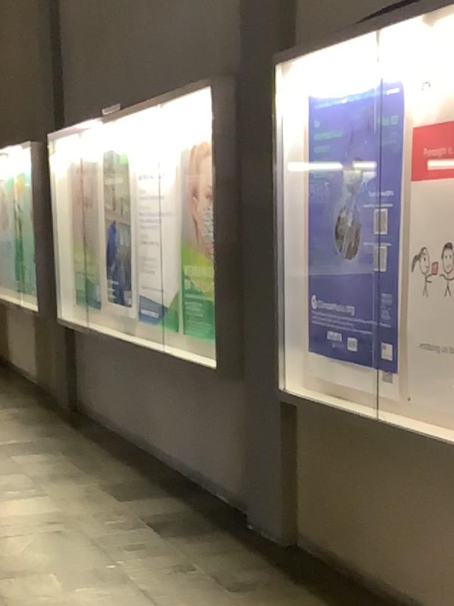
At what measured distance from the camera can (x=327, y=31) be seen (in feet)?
16.3

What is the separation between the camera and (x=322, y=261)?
489 cm

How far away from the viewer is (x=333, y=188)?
189 inches

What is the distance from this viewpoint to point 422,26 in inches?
164

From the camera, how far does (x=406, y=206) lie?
4.48 m

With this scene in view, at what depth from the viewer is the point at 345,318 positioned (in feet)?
15.8

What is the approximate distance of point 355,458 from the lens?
16.3ft
